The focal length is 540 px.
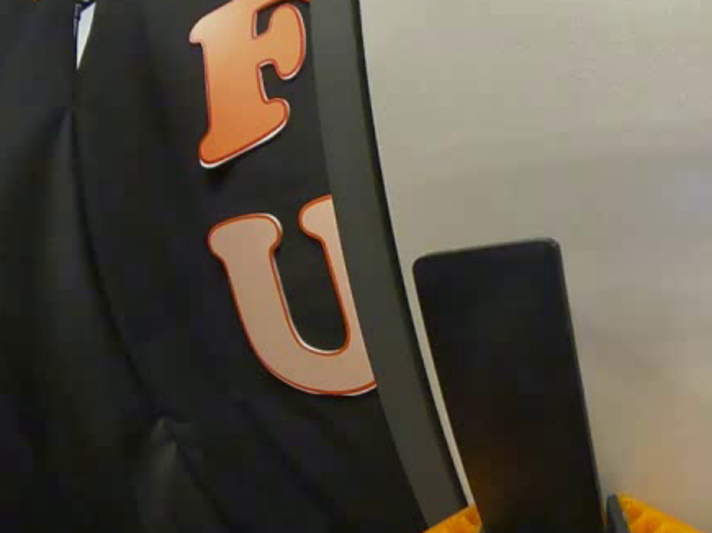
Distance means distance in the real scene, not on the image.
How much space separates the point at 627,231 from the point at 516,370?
61 mm

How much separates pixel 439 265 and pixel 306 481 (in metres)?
0.70

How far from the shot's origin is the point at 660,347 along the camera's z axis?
128 mm

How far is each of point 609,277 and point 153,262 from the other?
718 millimetres

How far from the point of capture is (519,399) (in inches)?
4.08

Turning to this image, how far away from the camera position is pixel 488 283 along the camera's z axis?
0.10 meters

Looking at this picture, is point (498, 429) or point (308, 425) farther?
point (308, 425)

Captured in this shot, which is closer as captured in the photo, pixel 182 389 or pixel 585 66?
pixel 585 66

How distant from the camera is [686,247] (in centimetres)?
12.1

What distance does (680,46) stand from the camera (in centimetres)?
11.1

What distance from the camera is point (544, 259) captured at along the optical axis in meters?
0.10

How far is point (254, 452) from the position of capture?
0.72m

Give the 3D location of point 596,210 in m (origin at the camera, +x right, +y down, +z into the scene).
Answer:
(0.066, -0.018, 0.133)

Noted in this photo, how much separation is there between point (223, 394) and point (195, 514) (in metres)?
0.28

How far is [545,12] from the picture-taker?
0.421ft

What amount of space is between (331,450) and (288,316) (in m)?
0.22

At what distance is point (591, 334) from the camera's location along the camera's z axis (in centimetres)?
13.7

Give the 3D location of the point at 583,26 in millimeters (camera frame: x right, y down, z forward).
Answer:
(59, -79, 124)

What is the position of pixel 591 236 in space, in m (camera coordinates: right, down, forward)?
(0.065, -0.010, 0.135)

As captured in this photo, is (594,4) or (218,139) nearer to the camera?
(594,4)

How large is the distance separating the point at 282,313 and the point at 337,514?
0.35m
